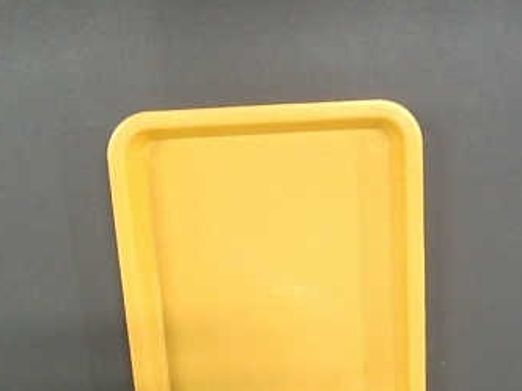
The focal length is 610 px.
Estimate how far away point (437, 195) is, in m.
0.544
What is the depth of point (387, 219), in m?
0.548
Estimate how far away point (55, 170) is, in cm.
54.5
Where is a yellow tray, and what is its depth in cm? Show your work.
Pixel: (271, 220)
Opposite edges: (124, 294), (422, 280)
Size in pixels = sqrt((422 - 124)**2 + (294 - 280)**2) = 298 px
Physical size ~ 26.2 cm
Distance from the camera = focal length * physical size / size in pixels = 610 * 26.2 / 298 = 53.6 cm
